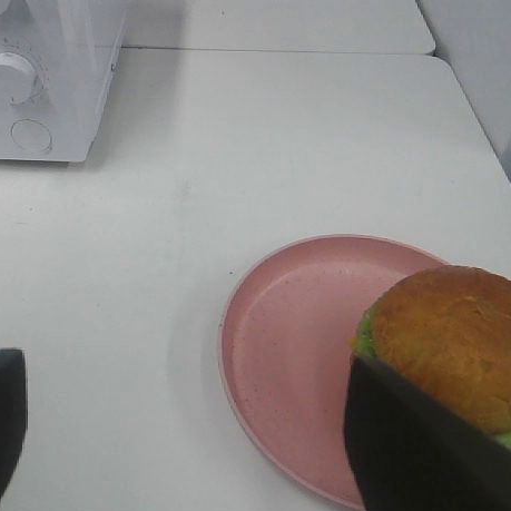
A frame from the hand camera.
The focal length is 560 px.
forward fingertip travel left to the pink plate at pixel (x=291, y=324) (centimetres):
26.2
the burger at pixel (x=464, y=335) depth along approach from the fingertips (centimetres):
14.6
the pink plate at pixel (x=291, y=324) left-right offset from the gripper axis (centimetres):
right 7.9
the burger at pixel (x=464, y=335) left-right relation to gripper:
right
